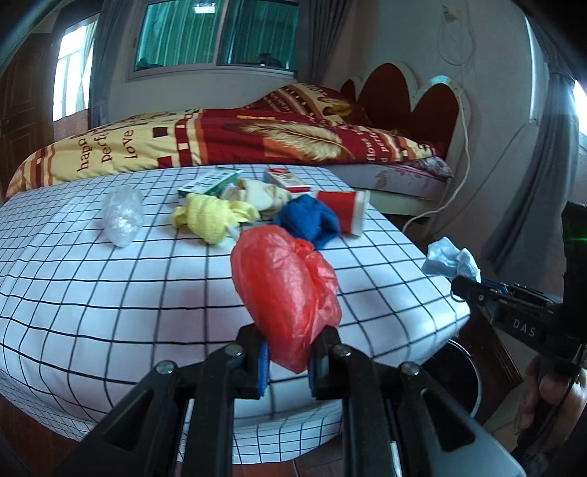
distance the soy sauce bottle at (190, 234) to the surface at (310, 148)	not in view
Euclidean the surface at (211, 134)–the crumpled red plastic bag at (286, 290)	590 millimeters
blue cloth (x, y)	(312, 220)
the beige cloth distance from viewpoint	307 millimeters
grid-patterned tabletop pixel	(110, 312)
